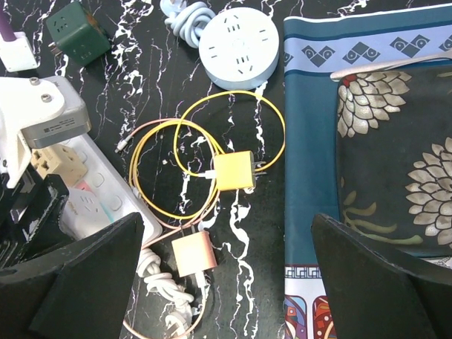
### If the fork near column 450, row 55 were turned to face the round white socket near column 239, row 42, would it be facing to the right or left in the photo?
left

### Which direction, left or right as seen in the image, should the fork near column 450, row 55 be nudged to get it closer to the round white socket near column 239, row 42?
left

